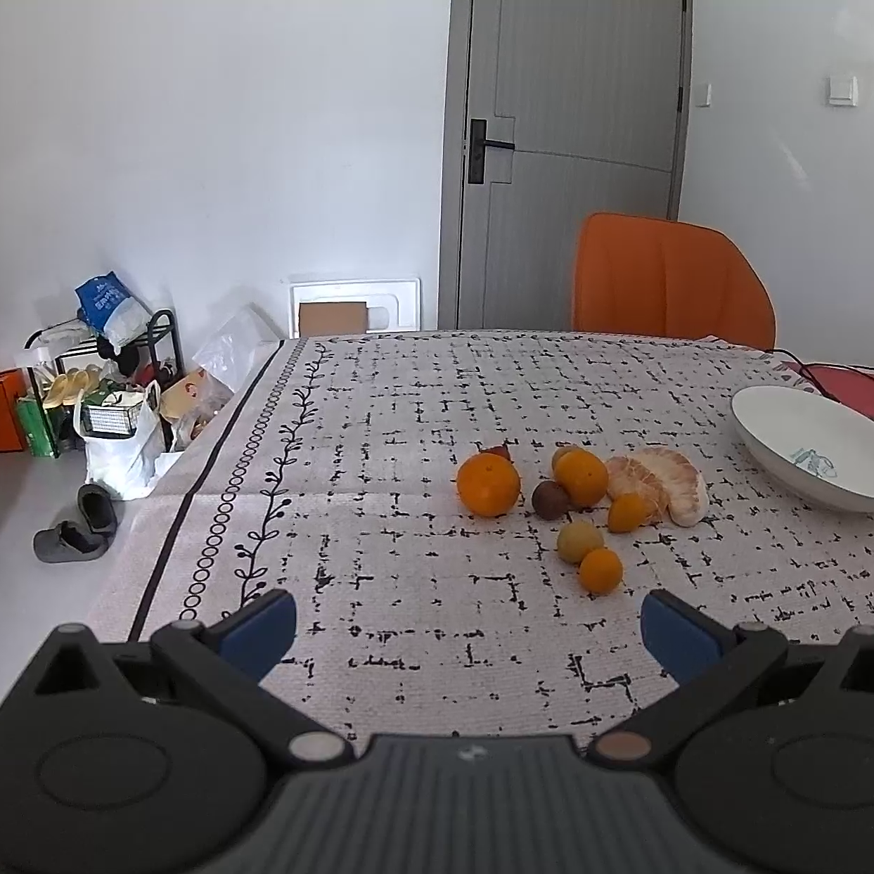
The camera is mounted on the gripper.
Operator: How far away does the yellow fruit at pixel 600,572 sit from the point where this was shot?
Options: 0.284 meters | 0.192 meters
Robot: 0.284 meters
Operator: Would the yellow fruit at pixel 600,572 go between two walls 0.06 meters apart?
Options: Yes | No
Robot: Yes
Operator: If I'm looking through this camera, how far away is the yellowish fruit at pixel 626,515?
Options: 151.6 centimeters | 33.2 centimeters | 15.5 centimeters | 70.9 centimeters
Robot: 33.2 centimeters
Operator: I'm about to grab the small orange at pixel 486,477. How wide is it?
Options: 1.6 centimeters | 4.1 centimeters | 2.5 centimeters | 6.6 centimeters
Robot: 4.1 centimeters
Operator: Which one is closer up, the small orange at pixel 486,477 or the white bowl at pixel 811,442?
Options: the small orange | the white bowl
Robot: the small orange
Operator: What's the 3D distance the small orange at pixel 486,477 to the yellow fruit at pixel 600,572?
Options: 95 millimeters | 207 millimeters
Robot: 95 millimeters
